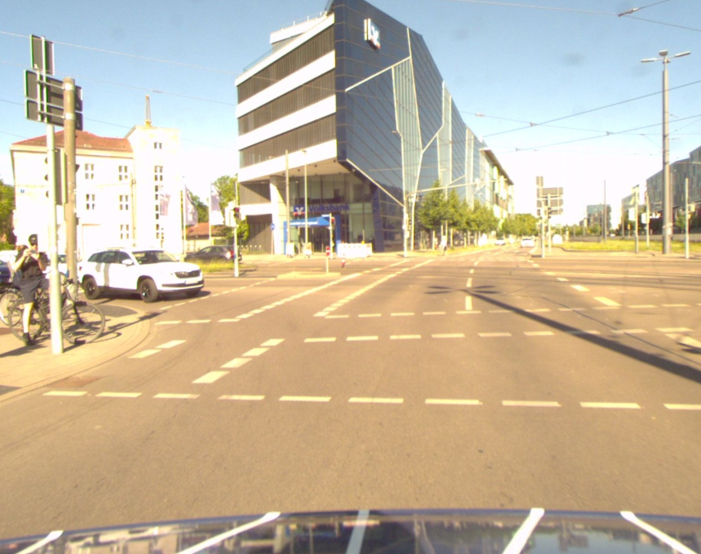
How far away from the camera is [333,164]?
46.3 metres

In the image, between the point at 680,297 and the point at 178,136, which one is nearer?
the point at 680,297

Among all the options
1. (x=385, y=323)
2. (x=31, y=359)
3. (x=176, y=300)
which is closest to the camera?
(x=31, y=359)

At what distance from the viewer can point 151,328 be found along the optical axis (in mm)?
11495

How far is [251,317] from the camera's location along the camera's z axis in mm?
12110

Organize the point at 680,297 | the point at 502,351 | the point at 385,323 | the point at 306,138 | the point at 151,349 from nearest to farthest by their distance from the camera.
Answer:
the point at 502,351
the point at 151,349
the point at 385,323
the point at 680,297
the point at 306,138

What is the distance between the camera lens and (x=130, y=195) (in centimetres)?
6380

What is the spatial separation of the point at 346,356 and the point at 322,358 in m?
0.37

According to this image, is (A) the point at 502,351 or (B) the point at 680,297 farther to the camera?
(B) the point at 680,297

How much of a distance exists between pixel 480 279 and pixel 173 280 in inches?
423

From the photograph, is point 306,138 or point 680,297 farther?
point 306,138

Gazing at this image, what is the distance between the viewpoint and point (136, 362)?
8.22 metres

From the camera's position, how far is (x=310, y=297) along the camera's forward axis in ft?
50.7

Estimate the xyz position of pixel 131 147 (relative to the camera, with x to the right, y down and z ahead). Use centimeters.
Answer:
(-2665, -1601, 6307)

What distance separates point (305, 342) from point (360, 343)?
100cm

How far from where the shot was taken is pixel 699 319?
9.23 metres

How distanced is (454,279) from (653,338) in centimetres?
1138

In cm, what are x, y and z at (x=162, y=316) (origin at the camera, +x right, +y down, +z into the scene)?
(-476, 98, 1327)

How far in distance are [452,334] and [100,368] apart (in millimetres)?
5595

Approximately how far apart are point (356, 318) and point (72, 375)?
5.61 meters

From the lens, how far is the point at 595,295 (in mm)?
13220

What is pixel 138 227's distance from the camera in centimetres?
6283

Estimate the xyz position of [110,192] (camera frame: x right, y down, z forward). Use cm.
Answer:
(-2821, -1010, 6104)
